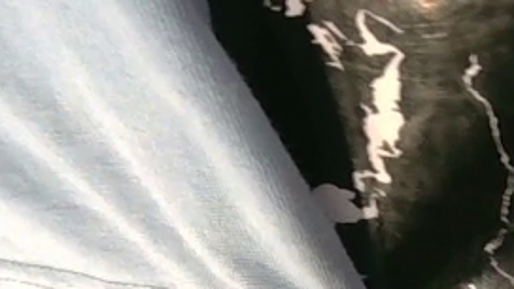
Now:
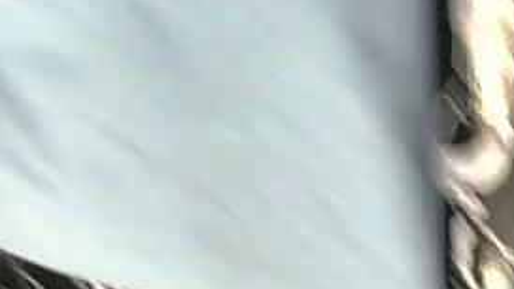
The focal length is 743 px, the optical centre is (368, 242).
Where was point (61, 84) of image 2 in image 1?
out of view
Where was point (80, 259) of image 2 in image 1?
out of view
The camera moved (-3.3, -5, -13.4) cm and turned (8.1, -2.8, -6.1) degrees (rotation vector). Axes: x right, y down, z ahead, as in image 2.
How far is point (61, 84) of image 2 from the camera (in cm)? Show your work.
In image 1: out of view, so can't triangulate
Depth ≈ 26.2 cm
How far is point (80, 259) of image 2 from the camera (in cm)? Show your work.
In image 1: out of view, so can't triangulate
Depth ≈ 32.9 cm
